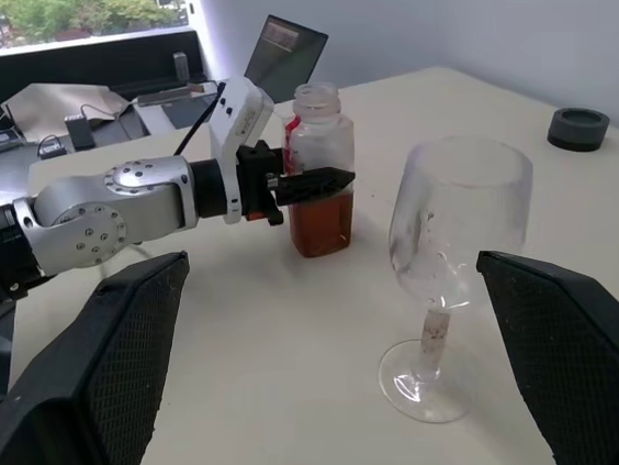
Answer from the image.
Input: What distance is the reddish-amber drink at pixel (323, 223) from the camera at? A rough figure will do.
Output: 391 millimeters
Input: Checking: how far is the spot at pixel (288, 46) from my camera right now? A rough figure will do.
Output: 998 millimeters
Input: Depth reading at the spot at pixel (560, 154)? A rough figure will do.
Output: 557 millimeters
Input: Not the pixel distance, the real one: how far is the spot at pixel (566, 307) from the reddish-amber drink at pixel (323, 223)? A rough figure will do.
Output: 318 millimeters
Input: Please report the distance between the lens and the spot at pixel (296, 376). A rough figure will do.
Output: 314 millimeters
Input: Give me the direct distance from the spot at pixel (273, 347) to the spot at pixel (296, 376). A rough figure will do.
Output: 31 millimeters
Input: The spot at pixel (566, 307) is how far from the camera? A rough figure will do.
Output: 75 millimeters
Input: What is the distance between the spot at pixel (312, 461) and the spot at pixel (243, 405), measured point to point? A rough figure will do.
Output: 60 millimeters
